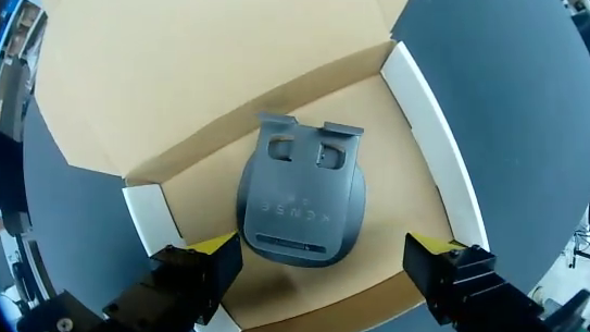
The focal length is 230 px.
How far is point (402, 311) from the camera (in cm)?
11.0
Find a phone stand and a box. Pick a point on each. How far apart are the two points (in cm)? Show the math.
Phone stand: pixel (302, 204), depth: about 13.2 cm
Box: pixel (427, 134), depth: about 13.6 cm
Offset in the image plane: about 9.0 cm
Depth offset = 13.6 - 13.2 = 0.4 cm
Straight-line distance = sqrt(offset in the image plane^2 + depth offset^2) = sqrt(9.0^2 + 0.4^2) = 9.0 cm
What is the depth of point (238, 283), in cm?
14.9
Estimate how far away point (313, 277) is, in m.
0.149
